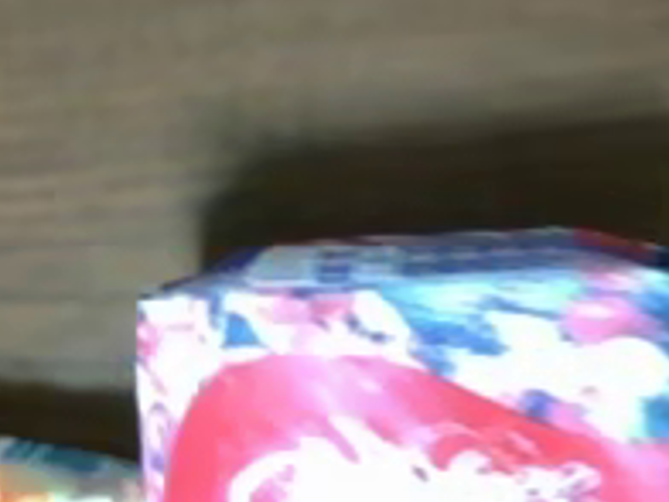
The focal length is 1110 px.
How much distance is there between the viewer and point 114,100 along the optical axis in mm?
307

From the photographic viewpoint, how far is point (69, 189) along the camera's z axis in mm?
313

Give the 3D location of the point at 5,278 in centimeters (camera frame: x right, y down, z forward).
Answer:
(-8.9, 0.7, 31.9)

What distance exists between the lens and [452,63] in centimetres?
28.9

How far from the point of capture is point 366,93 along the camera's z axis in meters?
0.29

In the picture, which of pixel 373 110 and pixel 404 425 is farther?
pixel 373 110

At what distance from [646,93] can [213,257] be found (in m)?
0.12

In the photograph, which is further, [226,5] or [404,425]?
[226,5]

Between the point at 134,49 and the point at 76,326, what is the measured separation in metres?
0.08

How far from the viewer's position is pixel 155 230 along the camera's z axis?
0.31 metres

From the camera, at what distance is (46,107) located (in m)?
0.31

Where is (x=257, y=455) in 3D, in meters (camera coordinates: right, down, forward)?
(-0.016, 0.045, 0.250)

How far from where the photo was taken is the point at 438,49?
28.9 cm

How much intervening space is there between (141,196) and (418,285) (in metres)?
0.10

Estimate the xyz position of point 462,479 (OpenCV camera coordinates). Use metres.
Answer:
(0.028, 0.049, 0.240)

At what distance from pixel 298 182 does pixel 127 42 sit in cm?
5.9

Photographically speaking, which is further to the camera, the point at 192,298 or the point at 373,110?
the point at 373,110

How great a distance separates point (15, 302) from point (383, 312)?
12.5cm

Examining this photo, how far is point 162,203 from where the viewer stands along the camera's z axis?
0.31 meters

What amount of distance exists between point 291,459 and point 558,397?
0.06 metres

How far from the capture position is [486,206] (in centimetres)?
29.2
